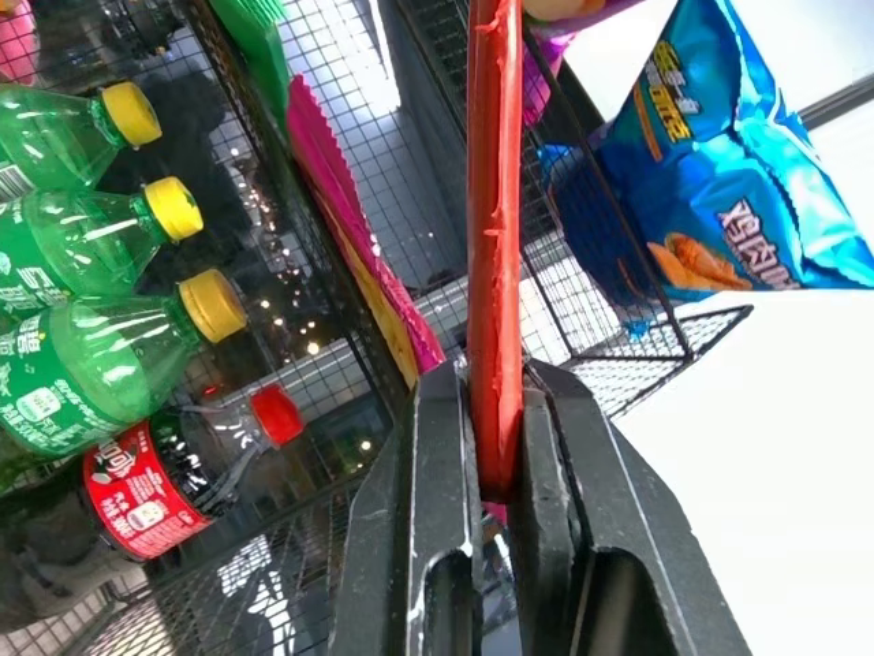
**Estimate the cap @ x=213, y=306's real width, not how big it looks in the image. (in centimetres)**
2.1

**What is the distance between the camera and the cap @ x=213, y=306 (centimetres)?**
23.9

